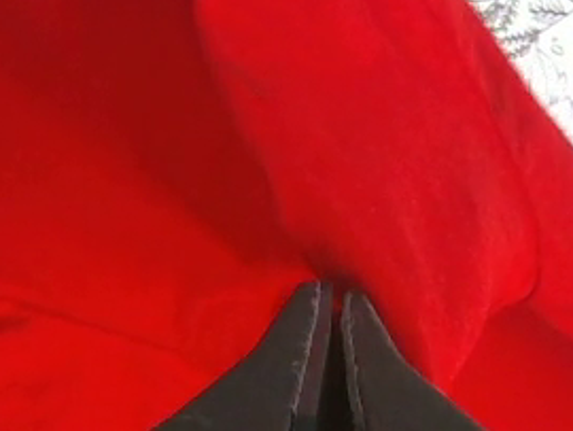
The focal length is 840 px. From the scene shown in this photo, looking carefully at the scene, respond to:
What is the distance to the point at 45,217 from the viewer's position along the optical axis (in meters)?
0.277

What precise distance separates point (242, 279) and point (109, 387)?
0.064 metres

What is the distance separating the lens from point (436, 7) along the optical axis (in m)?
0.262

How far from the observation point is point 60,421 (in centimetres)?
30.4

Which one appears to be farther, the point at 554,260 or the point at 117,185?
the point at 554,260

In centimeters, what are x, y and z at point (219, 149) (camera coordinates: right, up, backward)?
(-2.2, 2.2, -27.6)

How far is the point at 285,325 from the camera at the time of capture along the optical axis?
0.397ft

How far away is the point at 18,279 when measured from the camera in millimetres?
281

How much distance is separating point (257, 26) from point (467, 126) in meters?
0.084

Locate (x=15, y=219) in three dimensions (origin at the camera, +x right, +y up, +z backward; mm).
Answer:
(-87, -1, -274)

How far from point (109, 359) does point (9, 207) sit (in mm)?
68

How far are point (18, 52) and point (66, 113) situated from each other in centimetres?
2.4

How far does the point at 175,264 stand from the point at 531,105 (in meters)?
0.141

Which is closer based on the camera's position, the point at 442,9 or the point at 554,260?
the point at 442,9

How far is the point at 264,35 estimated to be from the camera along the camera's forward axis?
0.779ft

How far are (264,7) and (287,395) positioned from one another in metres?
0.163

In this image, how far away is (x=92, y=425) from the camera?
0.308 meters

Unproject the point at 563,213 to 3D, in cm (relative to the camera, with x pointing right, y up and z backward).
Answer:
(10.5, 0.1, -31.0)

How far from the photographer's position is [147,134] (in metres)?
0.274

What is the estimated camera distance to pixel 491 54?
287mm
